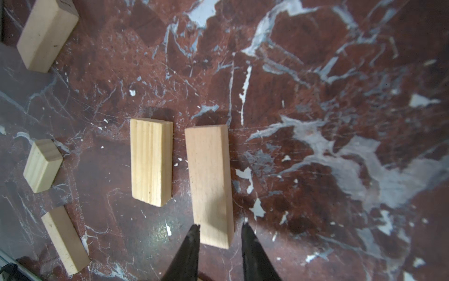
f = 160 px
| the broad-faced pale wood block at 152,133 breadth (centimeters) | 3.1 |
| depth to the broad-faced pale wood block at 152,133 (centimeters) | 11.1 |
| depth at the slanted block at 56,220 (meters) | 0.189 |
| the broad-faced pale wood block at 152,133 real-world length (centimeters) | 6.1 |
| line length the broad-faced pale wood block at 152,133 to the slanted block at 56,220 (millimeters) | 192 |
